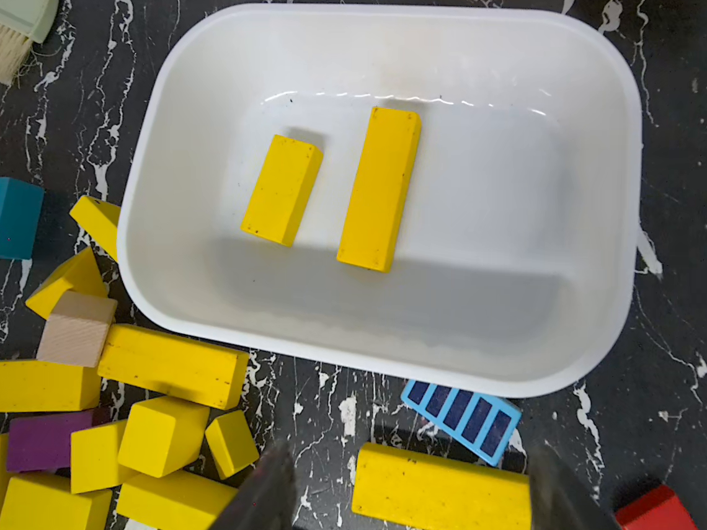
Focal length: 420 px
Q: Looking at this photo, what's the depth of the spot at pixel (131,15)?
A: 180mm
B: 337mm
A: B
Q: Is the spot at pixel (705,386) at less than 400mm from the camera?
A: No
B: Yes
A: B
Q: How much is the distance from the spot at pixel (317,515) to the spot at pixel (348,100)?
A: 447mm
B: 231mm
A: B
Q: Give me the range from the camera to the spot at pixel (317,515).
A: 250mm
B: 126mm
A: A
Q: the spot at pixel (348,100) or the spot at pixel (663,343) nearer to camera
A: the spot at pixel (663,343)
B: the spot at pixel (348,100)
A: A
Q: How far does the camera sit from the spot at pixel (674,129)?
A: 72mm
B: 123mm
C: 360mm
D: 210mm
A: D
